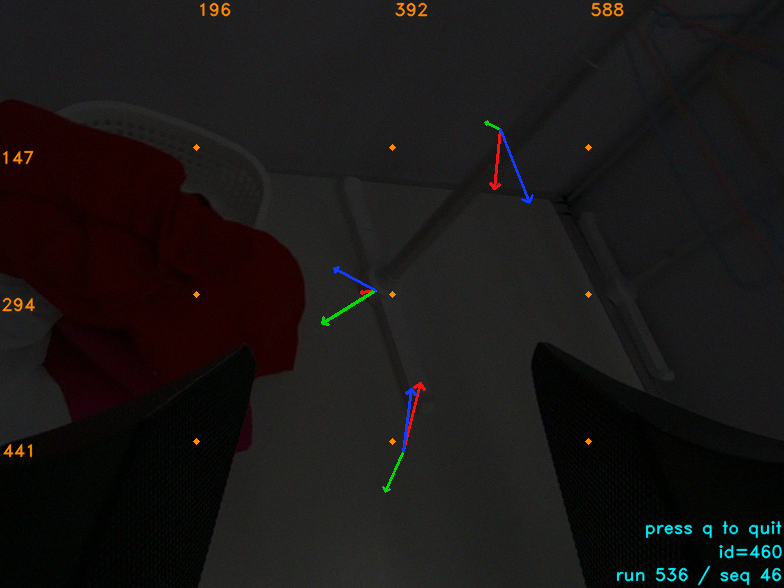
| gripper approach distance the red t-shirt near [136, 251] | 209 millimetres. |
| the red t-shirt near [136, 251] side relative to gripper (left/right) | Left. |
